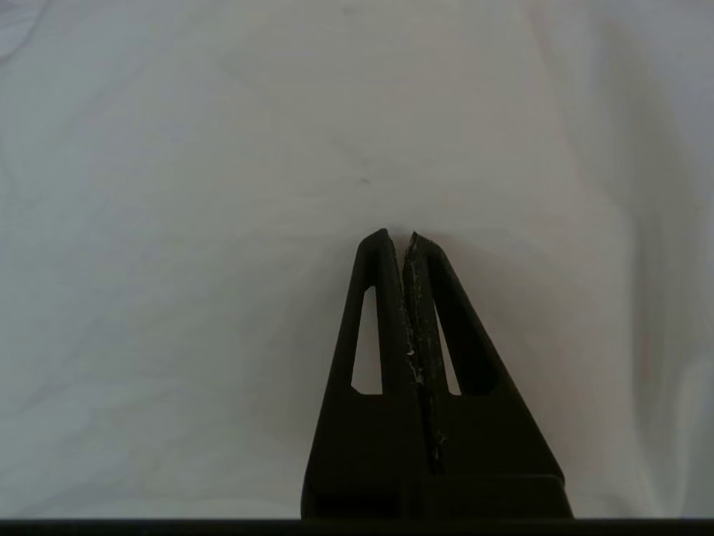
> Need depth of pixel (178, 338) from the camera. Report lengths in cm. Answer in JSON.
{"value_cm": 16.0}
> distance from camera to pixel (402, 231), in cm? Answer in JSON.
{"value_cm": 15.4}
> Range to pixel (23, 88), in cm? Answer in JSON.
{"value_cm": 16.3}
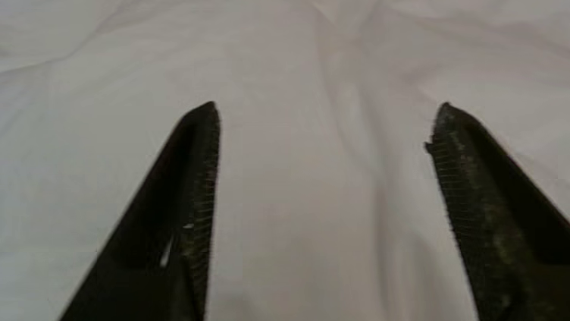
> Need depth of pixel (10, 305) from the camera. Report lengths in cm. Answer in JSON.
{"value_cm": 22.2}
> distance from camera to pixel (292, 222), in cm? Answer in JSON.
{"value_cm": 23.0}
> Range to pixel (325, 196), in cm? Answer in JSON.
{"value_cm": 23.2}
